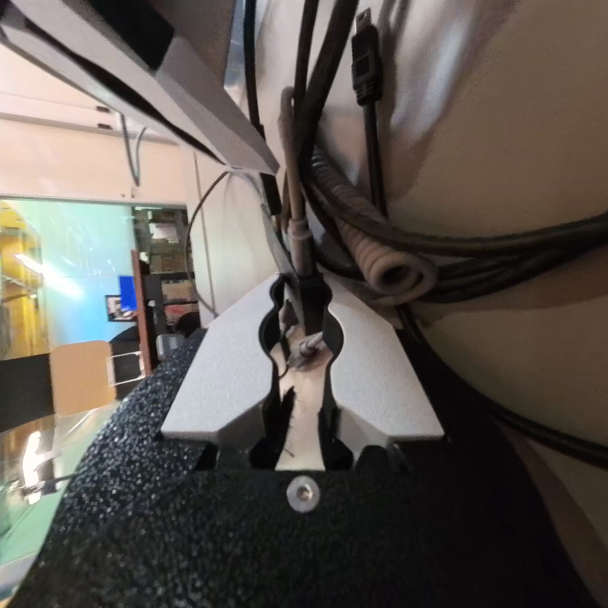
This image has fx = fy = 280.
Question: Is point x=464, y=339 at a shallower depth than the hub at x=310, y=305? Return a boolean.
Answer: true

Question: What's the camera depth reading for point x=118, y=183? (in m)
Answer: The camera is separated from point x=118, y=183 by 3.531 metres.

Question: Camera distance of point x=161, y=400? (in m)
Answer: The distance from the camera to point x=161, y=400 is 0.070 metres.

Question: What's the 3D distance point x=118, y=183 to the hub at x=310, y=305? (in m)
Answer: The real-world distance between point x=118, y=183 and the hub at x=310, y=305 is approximately 4.467 metres.

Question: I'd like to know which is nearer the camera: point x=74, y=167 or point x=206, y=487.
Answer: Comparing point x=74, y=167 and point x=206, y=487, the smaller distance from the camera belongs to point x=206, y=487.

